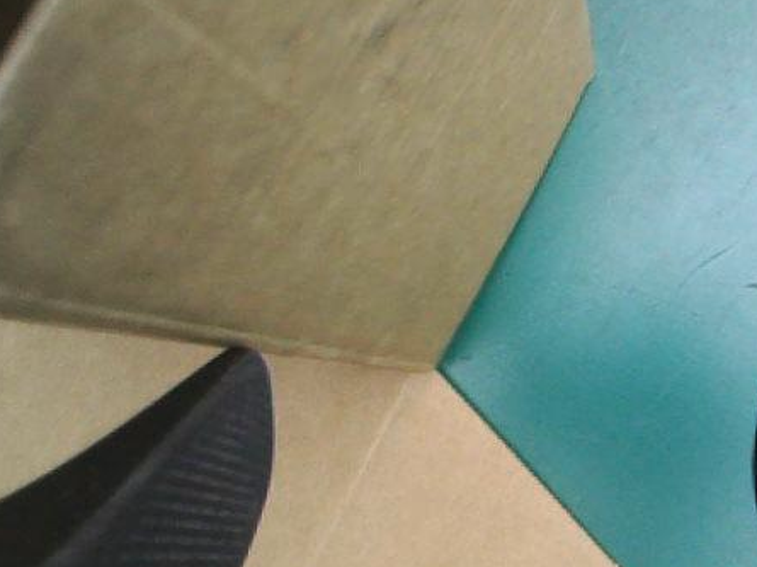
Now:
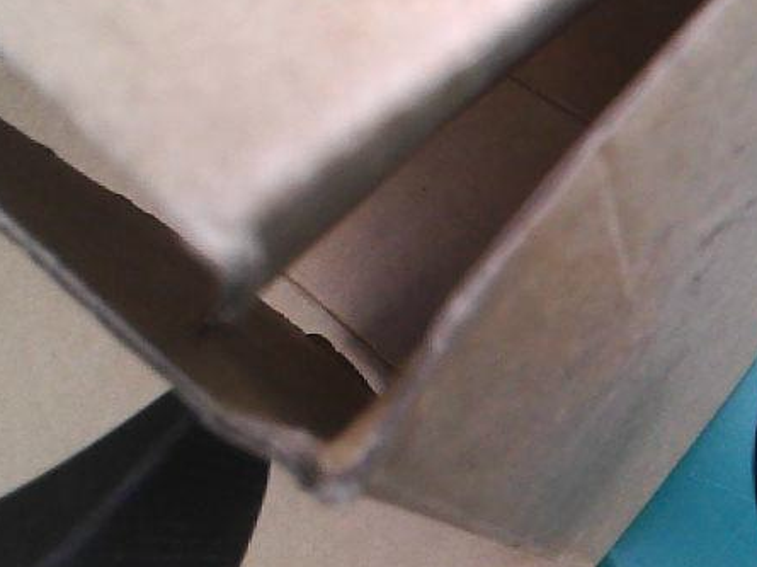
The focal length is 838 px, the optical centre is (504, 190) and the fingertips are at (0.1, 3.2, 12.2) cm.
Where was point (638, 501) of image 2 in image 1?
[457, 301]
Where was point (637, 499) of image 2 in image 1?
[453, 299]
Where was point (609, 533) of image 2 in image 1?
[433, 334]
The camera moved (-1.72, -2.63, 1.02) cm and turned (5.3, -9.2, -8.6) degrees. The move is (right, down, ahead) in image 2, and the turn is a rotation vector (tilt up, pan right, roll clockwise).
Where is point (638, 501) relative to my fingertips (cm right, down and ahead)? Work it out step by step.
Match in image 1: (457, 301)
Lens distortion: small
Without the rotation = (457, 301) rotated by (-5.3, 9.2, 8.6) degrees = (570, 383)
Parallax in y = 383 - 501 = -118 px
Pixels from centre = 383 - 190 = 193 px
Depth = (focal length * move down - pixels from centre * move ahead) / parallax = (838 * (-2.63) - 193 * 1.02) / (-118) = (-2203.94 - 196.86) / (-118) = -2400.8 / (-118) = 20.3 cm
Right of the camera = (x - centre x) * depth / focal length = (638 - 504) * 20.3 / 838 = 3.2 cm
Down from the camera = (y - centre y) * depth / focal length = (501 - 190) * 20.3 / 838 = 7.5 cm
From the fingertips = (right, down, depth) - fingertips = (3.2, 7.5, 20.3) - (0.1, 3.2, 12.2) = (3.1, 4.3, 8.1) cm
Would the fingertips close on that exact spot? no
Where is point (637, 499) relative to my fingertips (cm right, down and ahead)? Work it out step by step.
Match in image 1: (453, 299)
Lens distortion: small
Without the rotation = (453, 299) rotated by (-5.3, 9.2, 8.6) degrees = (566, 380)
Parallax in y = 380 - 499 = -119 px
Pixels from centre = 380 - 190 = 190 px
Depth = (focal length * move down - pixels from centre * move ahead) / parallax = (838 * (-2.63) - 190 * 1.02) / (-119) = (-2203.94 - 193.8) / (-119) = -2397.74 / (-119) = 20.1 cm
Right of the camera = (x - centre x) * depth / focal length = (637 - 504) * 20.1 / 838 = 3.2 cm
Down from the camera = (y - centre y) * depth / focal length = (499 - 190) * 20.1 / 838 = 7.4 cm
From the fingertips = (right, down, depth) - fingertips = (3.2, 7.4, 20.1) - (0.1, 3.2, 12.2) = (3.1, 4.2, 7.9) cm
Would the fingertips close on that exact spot? no
